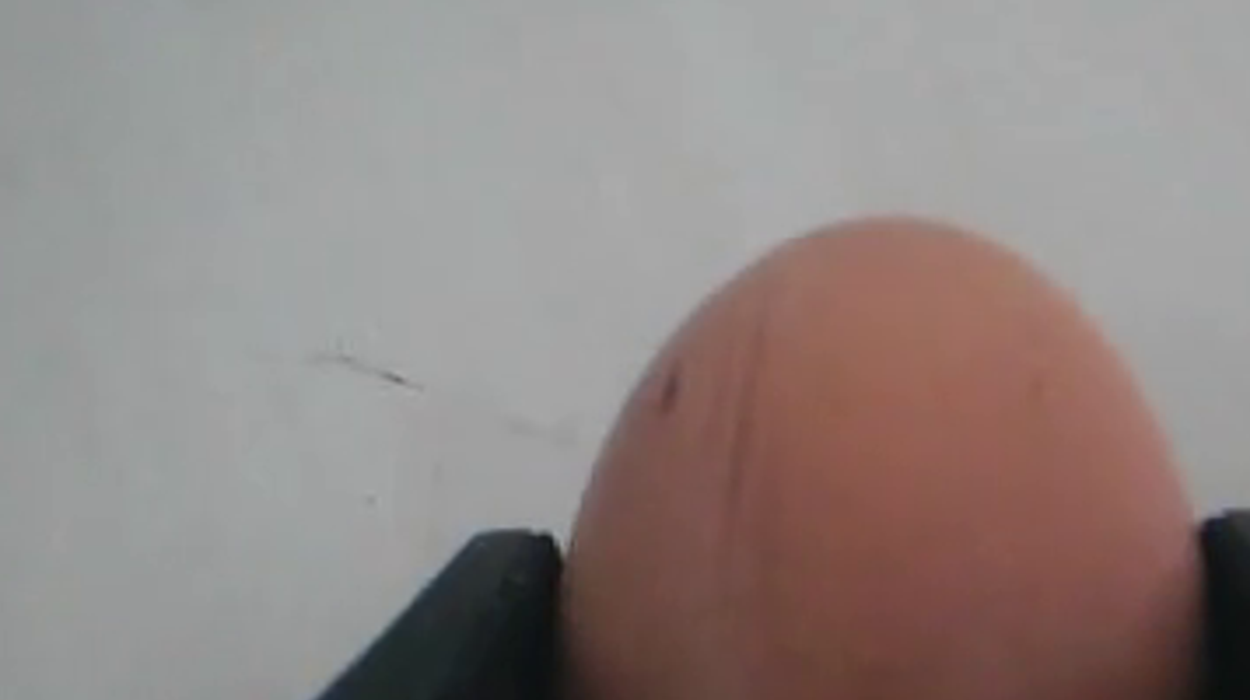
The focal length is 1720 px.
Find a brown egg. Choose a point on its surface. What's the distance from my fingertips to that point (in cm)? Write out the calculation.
Where the fingertips would meet: at (873, 652), depth ≈ 12.0 cm
Brown egg: at (884, 579), depth ≈ 9.6 cm
Forward = object depth − fingertip depth = 9.6 − 12.0 = -2.4 cm
Right of the fingertips ≈ 0.0 cm
Down from the fingertips ≈ -1.1 cm
Distance = √(forward² + right² + down²) = √((-2.4)² + 0.0² + (-1.1)²) = 2.6 cm
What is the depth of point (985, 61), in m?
0.442
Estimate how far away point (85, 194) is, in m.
0.432
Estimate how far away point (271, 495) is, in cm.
38.0
